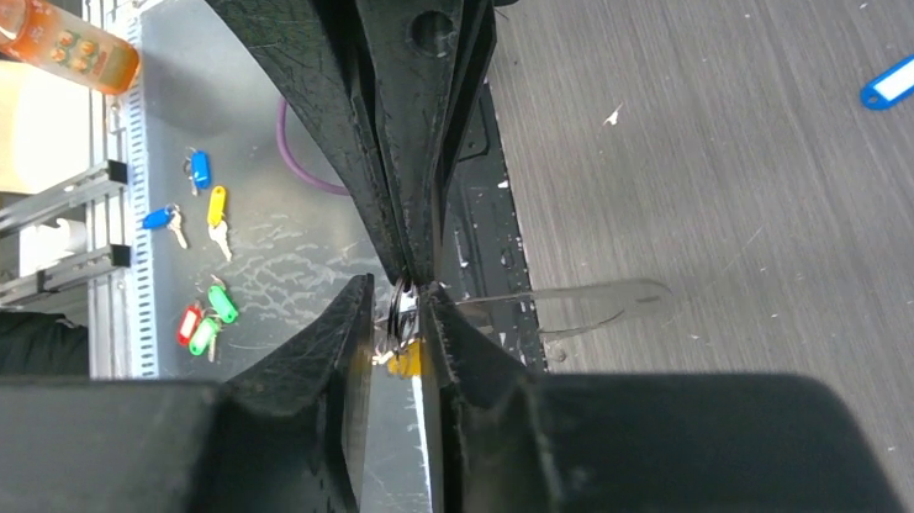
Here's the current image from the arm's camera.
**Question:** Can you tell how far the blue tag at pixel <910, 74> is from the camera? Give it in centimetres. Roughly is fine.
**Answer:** 37 cm

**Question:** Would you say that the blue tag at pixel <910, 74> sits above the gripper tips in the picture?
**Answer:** yes

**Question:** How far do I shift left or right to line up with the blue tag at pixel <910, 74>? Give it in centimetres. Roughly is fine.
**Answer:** 36 cm right

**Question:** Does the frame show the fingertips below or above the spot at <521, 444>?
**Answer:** above

